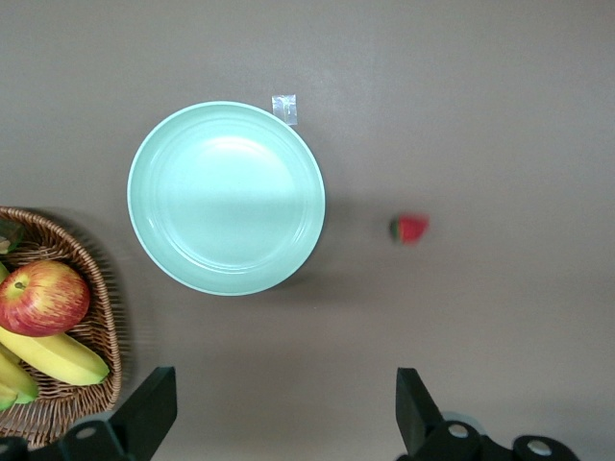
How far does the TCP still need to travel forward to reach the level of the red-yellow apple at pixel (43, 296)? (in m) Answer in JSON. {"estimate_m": 0.179}
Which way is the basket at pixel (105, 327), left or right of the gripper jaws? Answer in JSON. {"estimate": "left"}
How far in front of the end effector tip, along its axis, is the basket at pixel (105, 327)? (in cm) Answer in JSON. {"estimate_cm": 23.5}
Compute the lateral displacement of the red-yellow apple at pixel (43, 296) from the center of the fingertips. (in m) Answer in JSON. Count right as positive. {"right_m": -0.239}
